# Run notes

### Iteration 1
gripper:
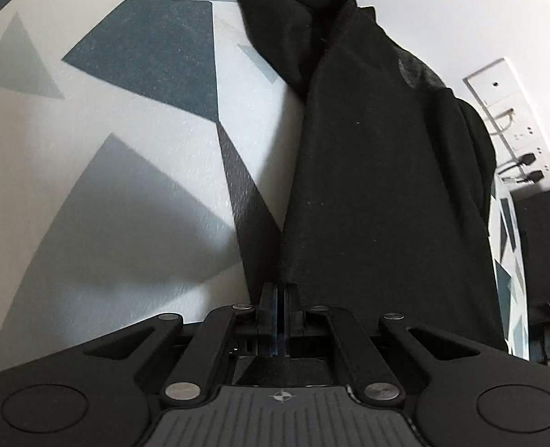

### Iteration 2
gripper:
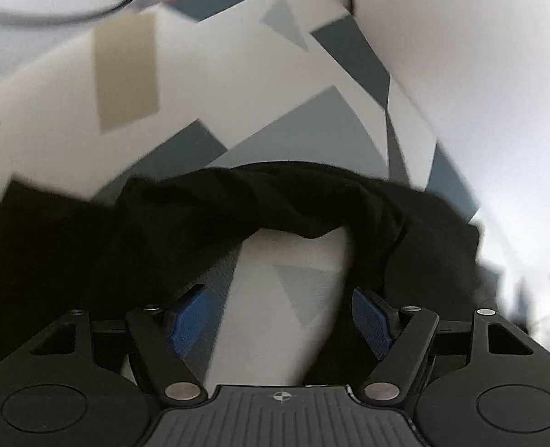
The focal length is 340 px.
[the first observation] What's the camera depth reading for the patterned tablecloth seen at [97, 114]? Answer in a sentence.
The picture puts the patterned tablecloth seen at [97, 114] at a depth of 0.166 m.
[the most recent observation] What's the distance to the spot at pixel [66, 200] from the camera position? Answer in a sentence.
Relative to the camera, the spot at pixel [66, 200] sits at a depth of 0.145 m.
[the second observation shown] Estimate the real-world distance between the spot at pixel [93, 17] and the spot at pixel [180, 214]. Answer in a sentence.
From the spot at pixel [93, 17] to the spot at pixel [180, 214] it is 0.149 m.
